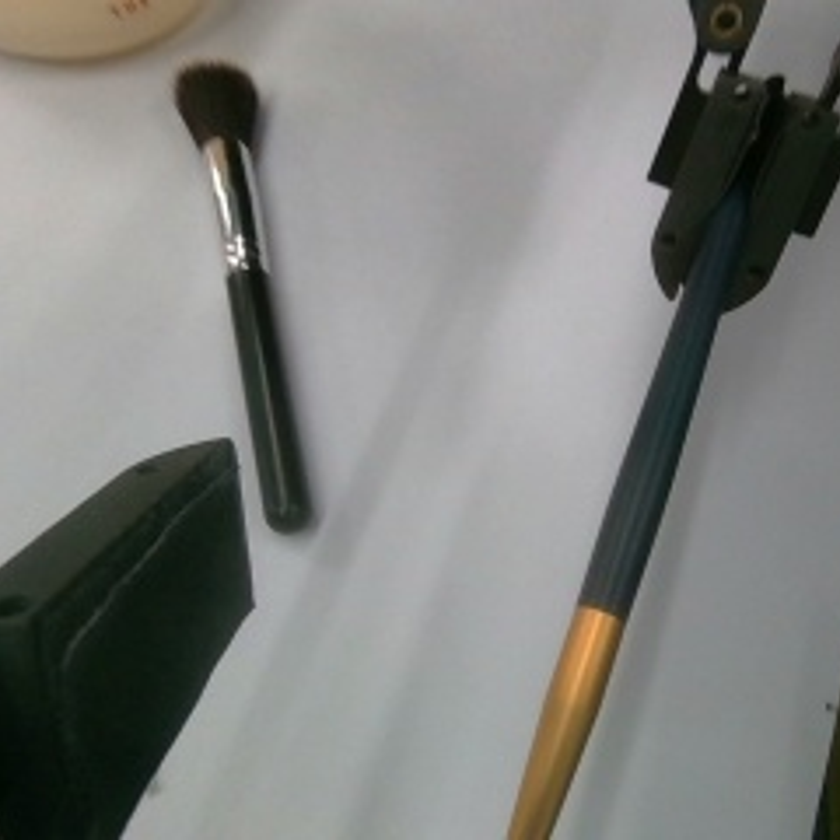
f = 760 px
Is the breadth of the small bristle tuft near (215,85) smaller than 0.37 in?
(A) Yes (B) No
(B) No
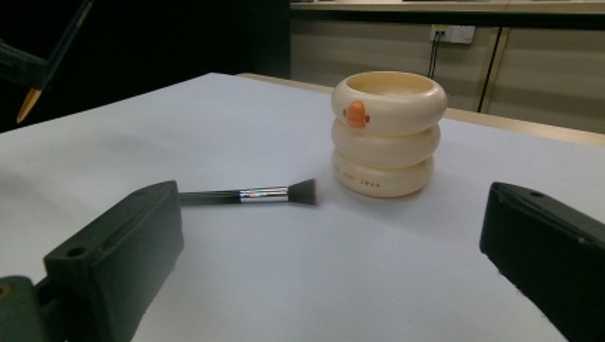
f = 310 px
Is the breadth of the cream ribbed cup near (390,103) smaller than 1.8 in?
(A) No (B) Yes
(A) No
